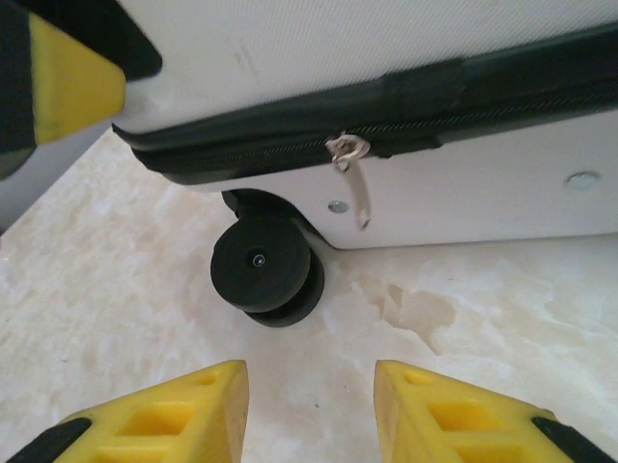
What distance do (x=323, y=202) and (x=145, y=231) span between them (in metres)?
0.239

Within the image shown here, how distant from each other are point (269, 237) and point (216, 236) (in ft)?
0.347

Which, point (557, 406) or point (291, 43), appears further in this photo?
point (557, 406)

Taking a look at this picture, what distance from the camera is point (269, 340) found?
23.0cm

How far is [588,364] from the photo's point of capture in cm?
15.5

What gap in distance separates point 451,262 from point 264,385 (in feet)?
0.411

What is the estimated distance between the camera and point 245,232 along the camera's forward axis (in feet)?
0.714

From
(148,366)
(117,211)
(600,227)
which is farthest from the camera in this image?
(117,211)

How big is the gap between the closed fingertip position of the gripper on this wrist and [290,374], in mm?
127

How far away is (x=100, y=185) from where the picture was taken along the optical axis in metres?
0.448

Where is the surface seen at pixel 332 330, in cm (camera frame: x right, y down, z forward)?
(1.3, 5.4, 21.5)

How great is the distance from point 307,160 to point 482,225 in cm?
9.5

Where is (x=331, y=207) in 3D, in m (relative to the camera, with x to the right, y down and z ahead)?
(0.011, -0.013, 0.183)

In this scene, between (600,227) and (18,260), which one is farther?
(18,260)

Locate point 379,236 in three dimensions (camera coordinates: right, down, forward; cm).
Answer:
(3.8, 0.1, 20.8)

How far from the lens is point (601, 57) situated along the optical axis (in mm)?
93

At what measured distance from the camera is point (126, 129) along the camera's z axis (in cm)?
14.6

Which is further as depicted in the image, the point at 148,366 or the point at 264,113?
the point at 148,366

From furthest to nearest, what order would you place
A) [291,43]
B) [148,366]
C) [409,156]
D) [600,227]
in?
[148,366], [600,227], [409,156], [291,43]

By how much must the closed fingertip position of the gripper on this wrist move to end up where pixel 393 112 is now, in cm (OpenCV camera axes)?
(2.5, -7.3, 2.1)

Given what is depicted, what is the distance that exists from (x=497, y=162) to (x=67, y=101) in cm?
14.2

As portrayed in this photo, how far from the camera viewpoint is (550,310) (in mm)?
171

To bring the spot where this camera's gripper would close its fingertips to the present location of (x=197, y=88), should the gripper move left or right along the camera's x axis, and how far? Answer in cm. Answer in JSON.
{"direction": "left", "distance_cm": 3.8}

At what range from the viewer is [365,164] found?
145 millimetres

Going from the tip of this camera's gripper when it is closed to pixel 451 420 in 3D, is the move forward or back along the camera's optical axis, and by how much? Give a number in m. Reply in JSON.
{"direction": "back", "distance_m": 0.021}

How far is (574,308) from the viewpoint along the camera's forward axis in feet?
0.549

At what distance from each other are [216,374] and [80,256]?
0.370 meters
